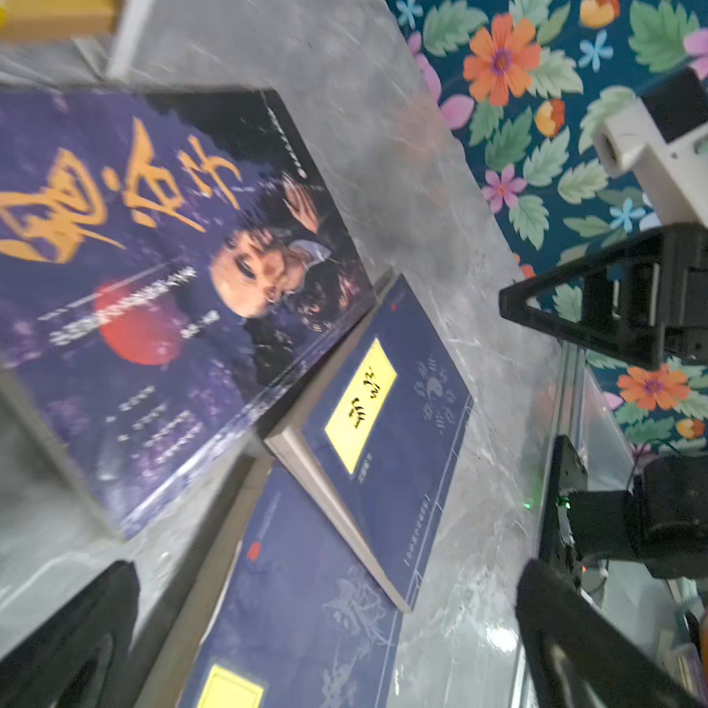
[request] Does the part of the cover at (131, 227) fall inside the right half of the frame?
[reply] No.
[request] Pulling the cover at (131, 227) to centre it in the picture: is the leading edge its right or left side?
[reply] Right.
